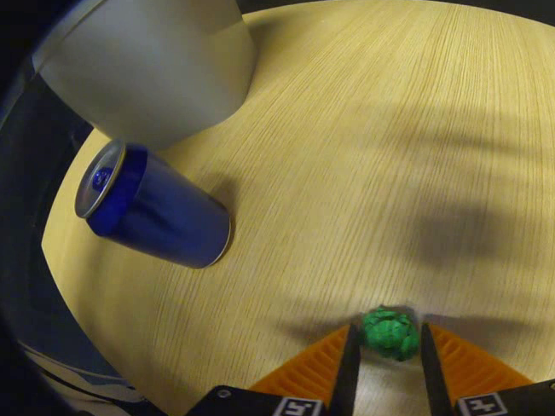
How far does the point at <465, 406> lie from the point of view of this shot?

roughly 2.1 in

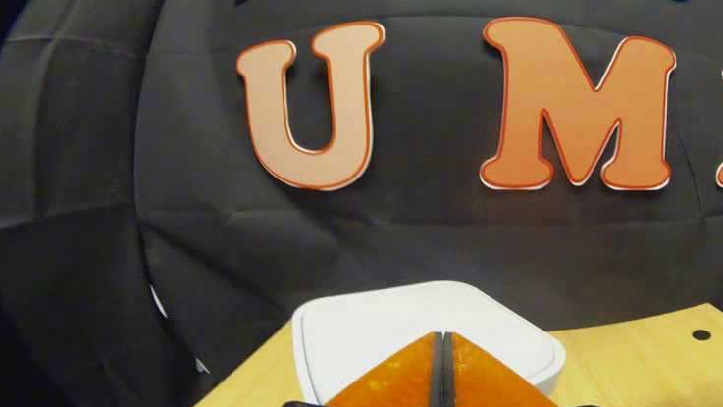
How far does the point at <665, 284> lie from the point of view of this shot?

roughly 17.9 in

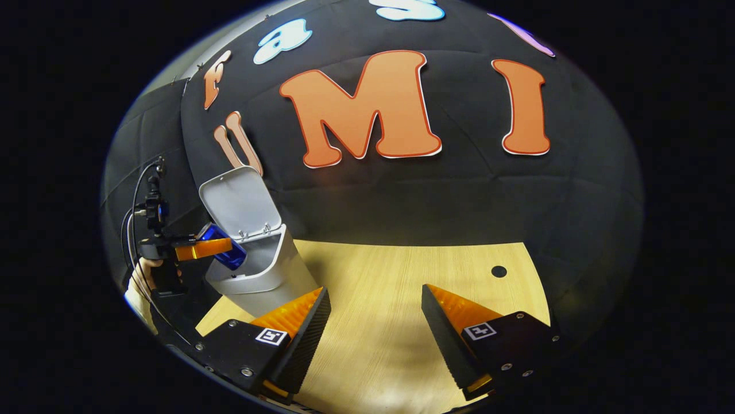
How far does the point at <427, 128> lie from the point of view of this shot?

roughly 15.7 in

